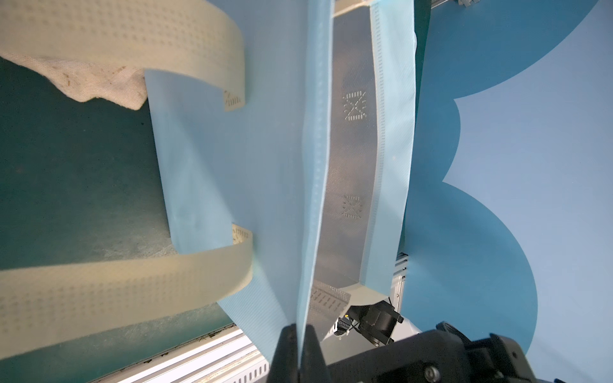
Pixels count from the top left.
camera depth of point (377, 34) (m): 0.166
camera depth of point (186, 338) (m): 0.347
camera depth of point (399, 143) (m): 0.192
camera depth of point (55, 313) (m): 0.070
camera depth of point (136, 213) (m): 0.275
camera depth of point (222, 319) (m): 0.380
